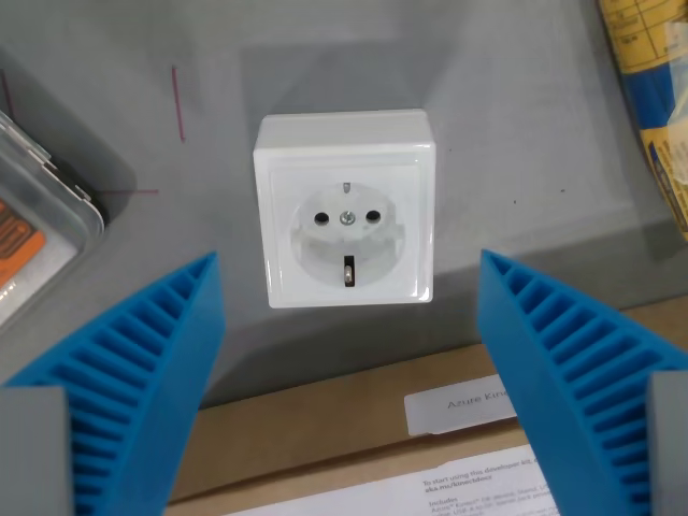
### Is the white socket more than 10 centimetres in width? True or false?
false

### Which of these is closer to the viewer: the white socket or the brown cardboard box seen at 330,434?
The white socket is closer.

